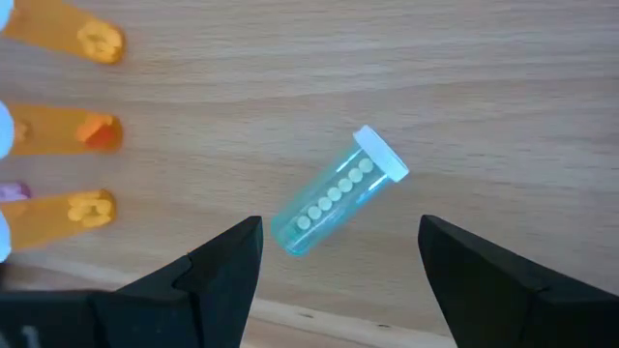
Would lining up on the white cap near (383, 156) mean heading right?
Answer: Yes
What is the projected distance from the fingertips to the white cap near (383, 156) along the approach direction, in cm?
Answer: 3.9 centimetres in the pointing direction.
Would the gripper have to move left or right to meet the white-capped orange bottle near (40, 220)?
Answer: Looks like left.
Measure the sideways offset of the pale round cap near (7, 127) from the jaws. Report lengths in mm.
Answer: For the pale round cap near (7, 127): 130 millimetres left.
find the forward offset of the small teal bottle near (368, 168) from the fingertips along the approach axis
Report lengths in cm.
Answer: That'd be 3.8 centimetres.
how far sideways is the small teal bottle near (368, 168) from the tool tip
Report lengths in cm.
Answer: 1.5 centimetres right, roughly.
